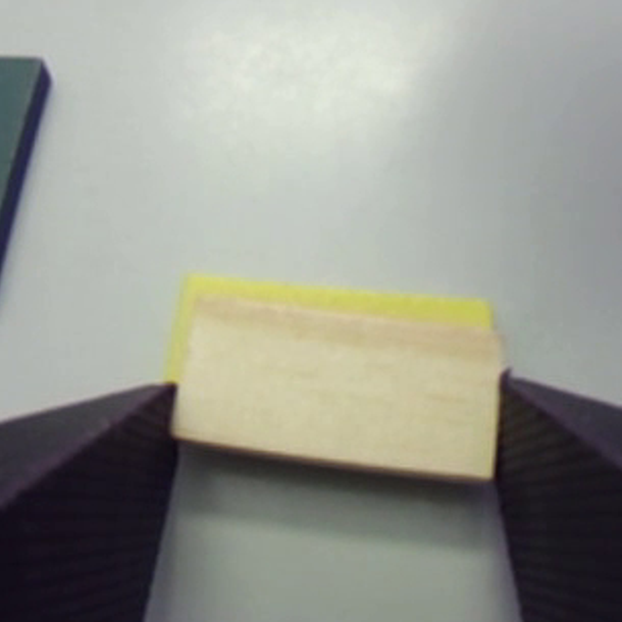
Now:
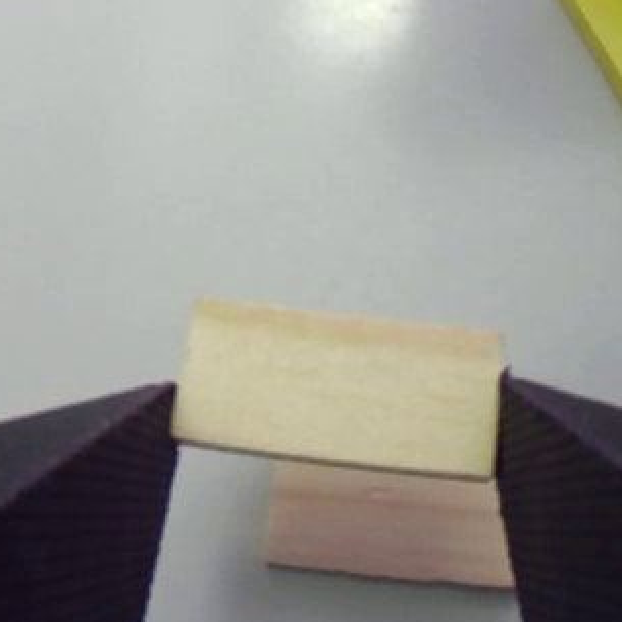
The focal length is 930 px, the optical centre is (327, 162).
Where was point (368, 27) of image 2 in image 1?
out of view
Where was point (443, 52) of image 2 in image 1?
out of view
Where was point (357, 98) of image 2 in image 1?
out of view
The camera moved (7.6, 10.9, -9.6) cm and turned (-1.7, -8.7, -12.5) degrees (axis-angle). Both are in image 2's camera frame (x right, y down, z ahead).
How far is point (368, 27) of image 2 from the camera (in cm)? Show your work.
In image 1: out of view, so can't triangulate
Depth by eye ≈ 18.3 cm
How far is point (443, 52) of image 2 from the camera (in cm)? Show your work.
In image 1: out of view, so can't triangulate
Depth by eye ≈ 17.9 cm
